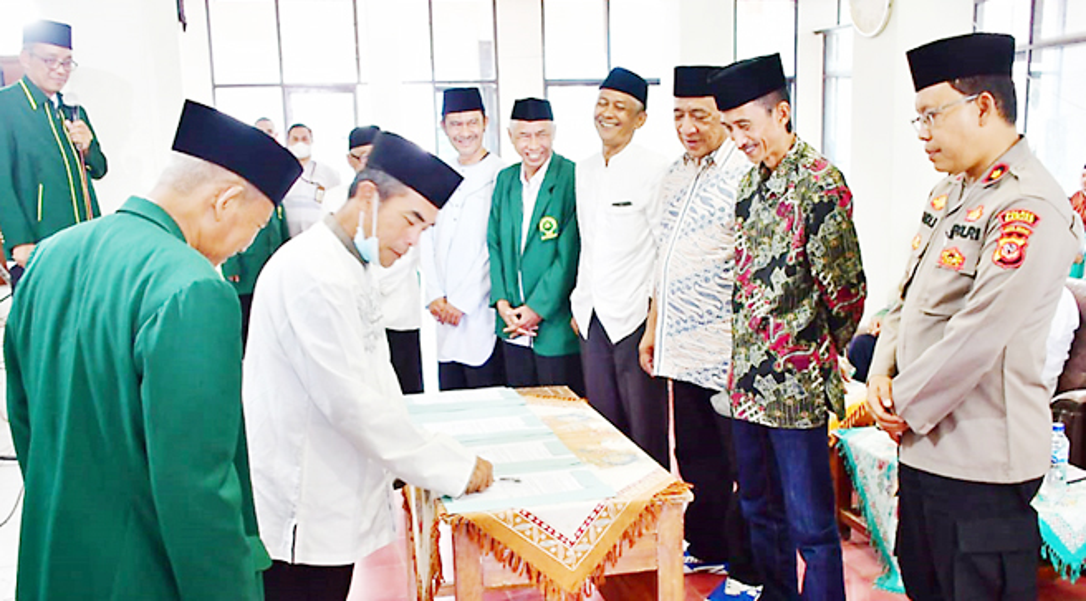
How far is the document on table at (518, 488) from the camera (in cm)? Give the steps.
Edge pixels: (442, 501), (609, 484)
True span: about 35.9 cm
Span in the image = sqrt((609 - 442)^2 + (501 - 484)^2) = 168 px
Focal length: about 880 px
Depth = focal length * true span / span in the image = 880 * 35.9 / 168 = 188.0 cm
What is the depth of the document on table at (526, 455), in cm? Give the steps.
Edge pixels: (473, 449), (579, 461)
True span: about 25.7 cm
Span in the image = sqrt((579 - 473)^2 + (461 - 449)^2) = 107 px
Depth = focal length * true span / span in the image = 880 * 25.7 / 107 = 211.4 cm
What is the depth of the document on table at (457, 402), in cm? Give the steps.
Edge pixels: (406, 405), (519, 396)
True span: about 34.3 cm
Span in the image = sqrt((519 - 406)^2 + (405 - 396)^2) = 113 px
Depth = focal length * true span / span in the image = 880 * 34.3 / 113 = 267.1 cm
